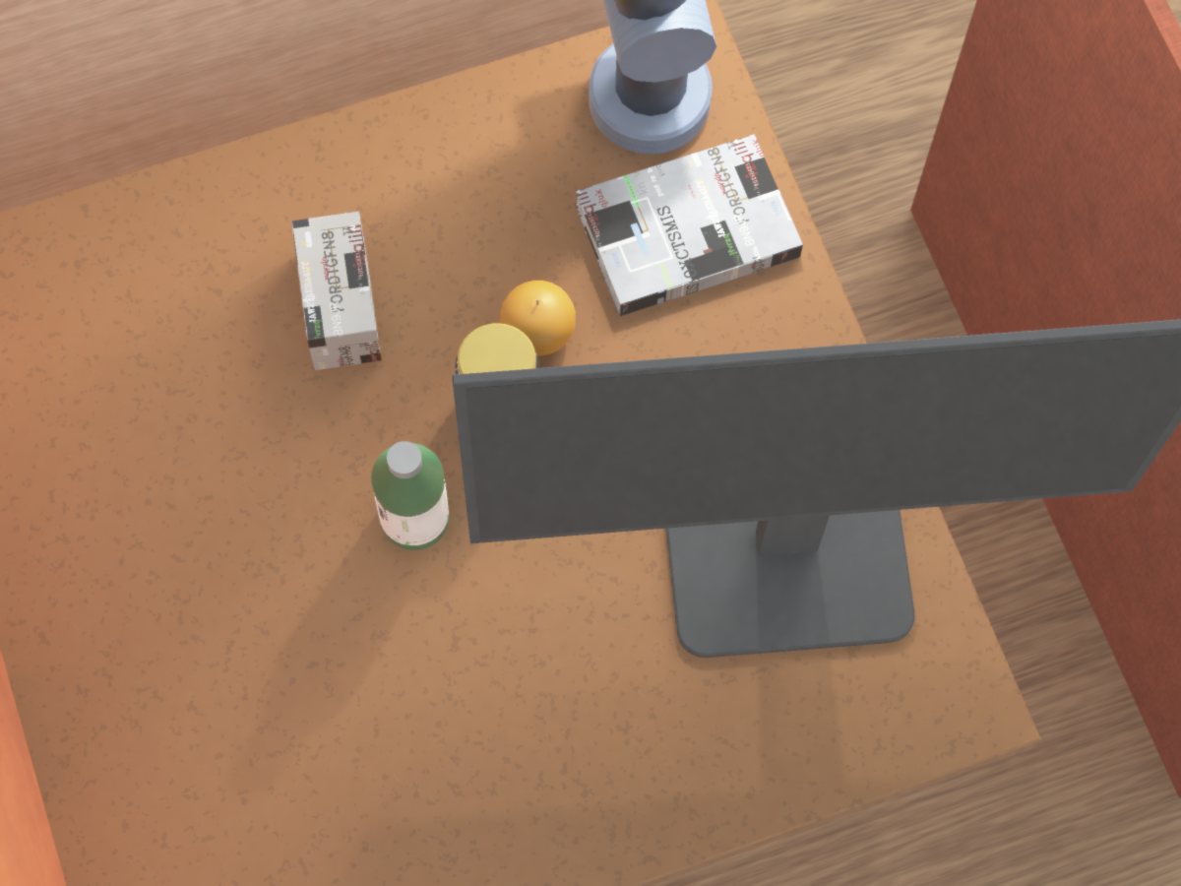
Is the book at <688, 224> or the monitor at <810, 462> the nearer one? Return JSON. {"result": "monitor"}
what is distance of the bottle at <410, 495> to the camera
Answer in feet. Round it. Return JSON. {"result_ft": 7}
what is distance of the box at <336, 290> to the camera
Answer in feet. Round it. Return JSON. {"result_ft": 7}
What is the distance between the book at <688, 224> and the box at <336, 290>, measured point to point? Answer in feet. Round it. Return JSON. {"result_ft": 1}
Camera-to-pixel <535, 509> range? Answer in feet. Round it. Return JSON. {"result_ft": 6}
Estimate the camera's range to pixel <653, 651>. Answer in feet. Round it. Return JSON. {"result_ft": 7}
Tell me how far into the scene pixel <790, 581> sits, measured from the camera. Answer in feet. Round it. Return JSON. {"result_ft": 7}
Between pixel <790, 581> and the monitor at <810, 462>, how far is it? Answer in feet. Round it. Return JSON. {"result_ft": 1}
